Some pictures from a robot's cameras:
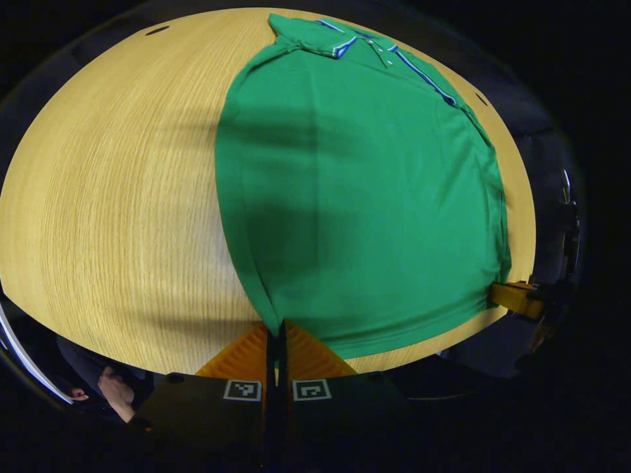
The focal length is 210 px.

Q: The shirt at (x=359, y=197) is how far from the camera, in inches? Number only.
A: 6.2
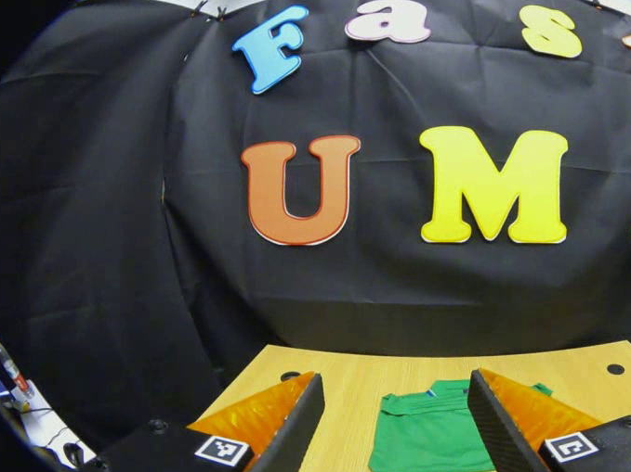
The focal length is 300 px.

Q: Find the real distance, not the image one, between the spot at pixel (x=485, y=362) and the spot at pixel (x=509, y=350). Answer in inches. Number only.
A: 2.9
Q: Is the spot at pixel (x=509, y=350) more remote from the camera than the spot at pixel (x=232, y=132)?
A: no
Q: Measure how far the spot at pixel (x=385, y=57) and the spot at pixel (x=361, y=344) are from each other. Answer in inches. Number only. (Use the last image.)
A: 32.6
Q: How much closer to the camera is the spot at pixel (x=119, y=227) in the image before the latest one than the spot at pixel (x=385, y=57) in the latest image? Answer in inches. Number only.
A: 19.6
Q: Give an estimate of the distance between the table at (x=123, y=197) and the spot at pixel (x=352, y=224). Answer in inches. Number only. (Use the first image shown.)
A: 6.8
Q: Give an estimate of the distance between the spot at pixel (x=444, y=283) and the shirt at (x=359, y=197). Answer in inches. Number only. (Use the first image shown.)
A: 5.9
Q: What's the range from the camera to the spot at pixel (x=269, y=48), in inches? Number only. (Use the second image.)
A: 27.0
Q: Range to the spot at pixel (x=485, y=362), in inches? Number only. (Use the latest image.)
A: 22.6
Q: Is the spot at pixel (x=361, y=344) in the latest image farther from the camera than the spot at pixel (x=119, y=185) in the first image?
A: yes
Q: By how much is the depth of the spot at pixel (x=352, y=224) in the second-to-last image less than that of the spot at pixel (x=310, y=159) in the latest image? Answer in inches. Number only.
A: 20.9
